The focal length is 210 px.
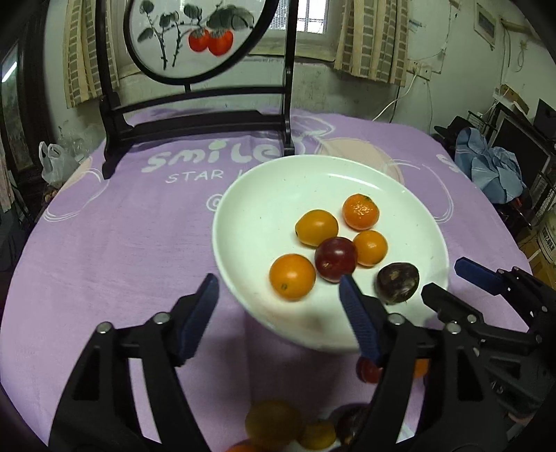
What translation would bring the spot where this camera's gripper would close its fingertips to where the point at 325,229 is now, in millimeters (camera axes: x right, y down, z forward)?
(44, -27, 65)

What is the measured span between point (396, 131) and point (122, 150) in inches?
24.63

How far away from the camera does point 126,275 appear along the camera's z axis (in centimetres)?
17.6

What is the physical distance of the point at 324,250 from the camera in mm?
174

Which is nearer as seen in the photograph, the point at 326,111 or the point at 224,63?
the point at 224,63

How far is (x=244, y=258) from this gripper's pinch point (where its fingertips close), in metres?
0.073

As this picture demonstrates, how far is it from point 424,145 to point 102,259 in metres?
0.641

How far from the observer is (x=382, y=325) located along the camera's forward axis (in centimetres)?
6.9

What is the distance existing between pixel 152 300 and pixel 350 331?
0.581ft

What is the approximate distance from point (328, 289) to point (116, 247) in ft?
0.774

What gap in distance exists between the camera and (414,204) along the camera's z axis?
24.1 cm

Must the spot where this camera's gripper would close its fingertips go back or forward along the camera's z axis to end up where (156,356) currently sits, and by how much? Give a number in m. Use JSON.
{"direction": "back", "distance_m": 0.080}

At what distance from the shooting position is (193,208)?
24.3cm

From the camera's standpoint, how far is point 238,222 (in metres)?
0.218

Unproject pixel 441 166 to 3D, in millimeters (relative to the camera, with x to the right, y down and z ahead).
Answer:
(349, -116, 347)

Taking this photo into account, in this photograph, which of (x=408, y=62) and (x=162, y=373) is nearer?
(x=162, y=373)

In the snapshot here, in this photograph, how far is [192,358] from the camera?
0.135 m

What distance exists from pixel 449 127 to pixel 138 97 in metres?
1.607

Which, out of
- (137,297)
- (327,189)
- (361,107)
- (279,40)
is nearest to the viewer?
(137,297)

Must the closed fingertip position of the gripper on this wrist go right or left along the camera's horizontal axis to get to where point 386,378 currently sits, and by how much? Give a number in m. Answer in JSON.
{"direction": "right", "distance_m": 0.032}

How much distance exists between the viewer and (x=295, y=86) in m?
0.832

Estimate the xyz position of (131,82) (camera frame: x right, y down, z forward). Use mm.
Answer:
(-696, -658, 675)

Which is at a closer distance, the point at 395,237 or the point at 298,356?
the point at 298,356

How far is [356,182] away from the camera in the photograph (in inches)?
11.27

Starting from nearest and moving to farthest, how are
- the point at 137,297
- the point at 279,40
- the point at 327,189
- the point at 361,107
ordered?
the point at 137,297, the point at 327,189, the point at 279,40, the point at 361,107

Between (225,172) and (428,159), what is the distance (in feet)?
1.331

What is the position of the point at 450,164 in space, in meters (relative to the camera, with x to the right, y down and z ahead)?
(0.394, -0.127, 0.357)
